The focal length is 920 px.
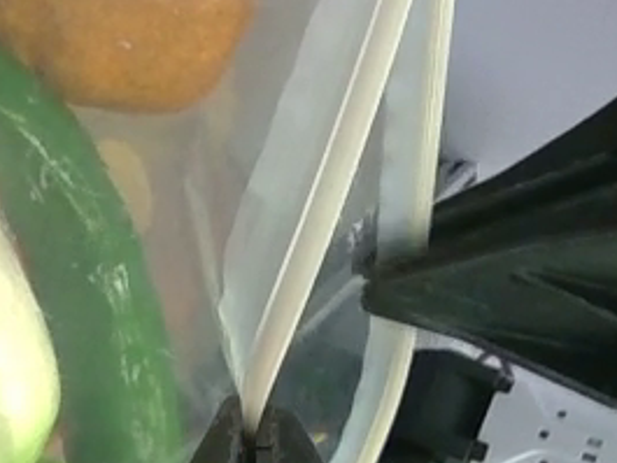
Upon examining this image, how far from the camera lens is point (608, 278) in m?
0.217

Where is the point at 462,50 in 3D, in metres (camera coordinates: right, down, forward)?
(0.134, -0.158, 0.820)

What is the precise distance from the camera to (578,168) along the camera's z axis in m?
0.219

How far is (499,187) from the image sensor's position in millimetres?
222

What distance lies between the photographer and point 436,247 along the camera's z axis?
21.8cm

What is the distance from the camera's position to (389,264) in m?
0.220

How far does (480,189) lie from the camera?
0.738 ft

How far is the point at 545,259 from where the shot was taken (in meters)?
0.212

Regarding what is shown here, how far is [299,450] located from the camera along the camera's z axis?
116 millimetres

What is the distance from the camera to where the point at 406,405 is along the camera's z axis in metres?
0.579
